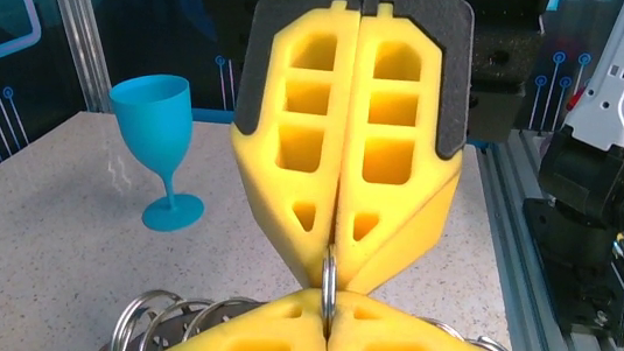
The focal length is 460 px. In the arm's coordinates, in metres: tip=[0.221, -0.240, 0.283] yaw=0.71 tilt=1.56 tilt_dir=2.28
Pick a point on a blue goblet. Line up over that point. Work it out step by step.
Blue goblet: pixel (152, 106)
Going straight down, the gripper lands at: (328, 316)
Error right in the picture ≈ -0.180 m
Error up in the picture ≈ 0.351 m
Picture right, in the arm's axes = (cos(yaw), sin(yaw)) = (cos(0.71), sin(0.71)) = (0.758, 0.652)
Picture up, in the arm's axes = (-sin(yaw), cos(yaw)) = (-0.652, 0.758)
Move = error right × picture right + error up × picture up = -0.180 × (0.758, 0.652) + 0.351 × (-0.652, 0.758) = (-0.365, 0.149) m
Target = tip + move = (0.221, -0.240) + (-0.365, 0.149) = (-0.144, -0.091) m
Distance to move = √((-0.365)² + 0.149²) = 0.394 m
Lined up already (within 0.02 m)? 0.394 ≥ 0.02, so no
